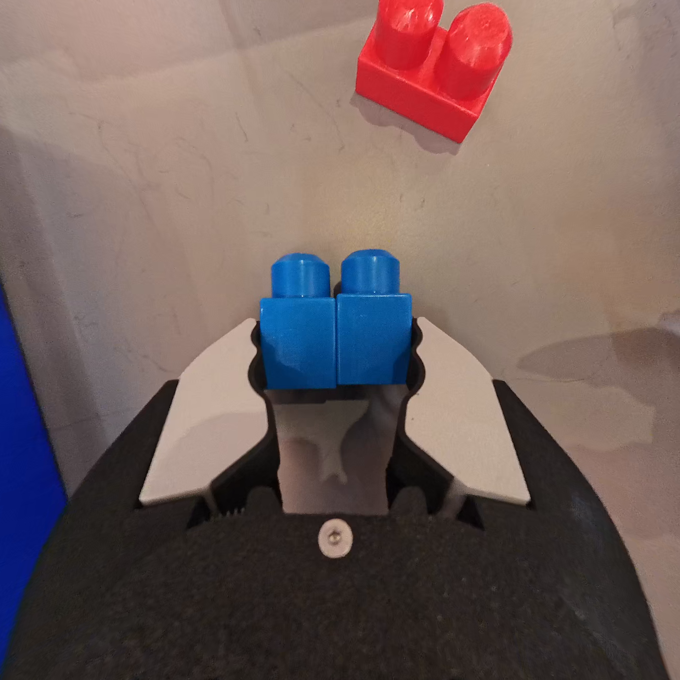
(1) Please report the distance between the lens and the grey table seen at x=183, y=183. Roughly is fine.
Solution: 15 cm.
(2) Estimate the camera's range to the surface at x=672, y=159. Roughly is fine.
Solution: 16 cm.
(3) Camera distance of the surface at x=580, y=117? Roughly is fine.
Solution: 16 cm.
